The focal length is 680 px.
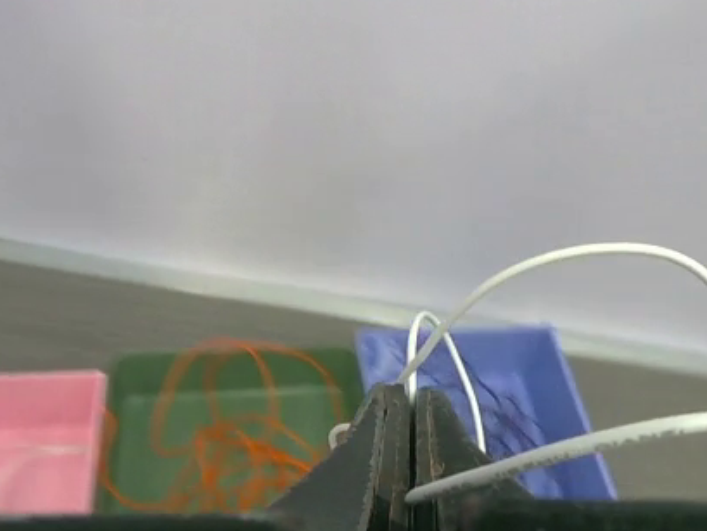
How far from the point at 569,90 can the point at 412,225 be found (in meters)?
0.177

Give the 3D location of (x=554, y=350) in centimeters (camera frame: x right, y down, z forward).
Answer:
(16.5, 6.9, 54.3)

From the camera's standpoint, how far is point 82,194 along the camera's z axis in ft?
2.028

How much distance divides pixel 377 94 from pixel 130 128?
20.0 cm

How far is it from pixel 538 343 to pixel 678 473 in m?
0.171

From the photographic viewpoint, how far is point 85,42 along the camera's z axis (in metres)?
0.513

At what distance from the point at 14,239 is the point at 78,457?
0.255 metres

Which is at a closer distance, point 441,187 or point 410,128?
point 410,128

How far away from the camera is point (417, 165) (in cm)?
54.8

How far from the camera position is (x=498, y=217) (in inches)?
22.63

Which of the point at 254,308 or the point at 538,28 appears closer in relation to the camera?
the point at 538,28

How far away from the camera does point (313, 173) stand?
1.868 ft

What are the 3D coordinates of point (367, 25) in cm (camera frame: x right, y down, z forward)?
(1.0, -16.1, 47.3)

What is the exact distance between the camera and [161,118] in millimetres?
549

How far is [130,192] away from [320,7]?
24.5cm

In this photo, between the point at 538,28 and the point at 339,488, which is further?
the point at 538,28

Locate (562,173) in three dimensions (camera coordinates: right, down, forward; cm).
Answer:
(16.7, -7.3, 53.6)

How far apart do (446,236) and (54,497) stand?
36.6 centimetres

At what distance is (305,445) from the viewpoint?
0.537 meters

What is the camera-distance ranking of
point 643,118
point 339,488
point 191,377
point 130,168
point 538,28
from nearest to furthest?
point 339,488 → point 538,28 → point 643,118 → point 191,377 → point 130,168

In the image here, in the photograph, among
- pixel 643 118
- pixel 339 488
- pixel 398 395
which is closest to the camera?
pixel 339 488

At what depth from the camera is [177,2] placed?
1.580ft

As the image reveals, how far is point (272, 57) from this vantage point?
1.641ft
